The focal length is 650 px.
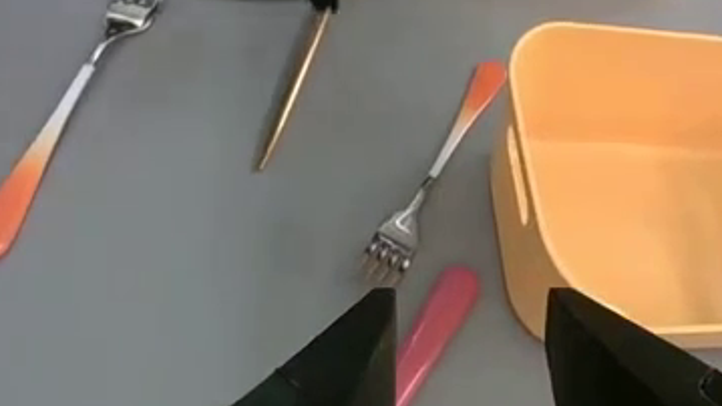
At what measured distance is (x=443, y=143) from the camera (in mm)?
350

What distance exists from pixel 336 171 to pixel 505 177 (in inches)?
3.38

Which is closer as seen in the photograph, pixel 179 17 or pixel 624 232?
pixel 624 232

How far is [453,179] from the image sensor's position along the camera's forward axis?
340mm

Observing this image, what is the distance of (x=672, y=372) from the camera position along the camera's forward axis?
2.91 inches

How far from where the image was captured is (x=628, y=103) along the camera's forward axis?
33.1cm

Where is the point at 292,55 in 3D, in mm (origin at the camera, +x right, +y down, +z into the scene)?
(-37, -82, 370)

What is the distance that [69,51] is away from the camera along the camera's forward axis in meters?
0.354

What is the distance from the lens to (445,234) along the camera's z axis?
323 millimetres

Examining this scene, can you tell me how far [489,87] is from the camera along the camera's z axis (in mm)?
373

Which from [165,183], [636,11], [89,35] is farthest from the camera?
[636,11]

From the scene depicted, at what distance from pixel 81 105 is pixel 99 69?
2.5 cm

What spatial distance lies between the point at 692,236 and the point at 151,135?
284mm

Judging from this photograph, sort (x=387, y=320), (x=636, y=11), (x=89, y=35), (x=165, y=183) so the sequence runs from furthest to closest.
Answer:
(x=636, y=11)
(x=89, y=35)
(x=165, y=183)
(x=387, y=320)

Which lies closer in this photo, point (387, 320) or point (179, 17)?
point (387, 320)

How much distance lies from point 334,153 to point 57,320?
14.6cm

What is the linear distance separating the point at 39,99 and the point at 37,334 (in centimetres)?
12.2

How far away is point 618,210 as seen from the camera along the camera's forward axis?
33.8 centimetres

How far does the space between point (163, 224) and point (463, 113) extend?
16.5 centimetres

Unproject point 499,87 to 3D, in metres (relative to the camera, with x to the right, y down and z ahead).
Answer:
(0.081, -0.067, 0.375)

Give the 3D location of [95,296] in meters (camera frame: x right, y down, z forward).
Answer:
(-0.111, 0.040, 0.289)

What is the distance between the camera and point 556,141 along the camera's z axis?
352mm

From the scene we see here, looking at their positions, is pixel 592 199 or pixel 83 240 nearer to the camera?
pixel 83 240
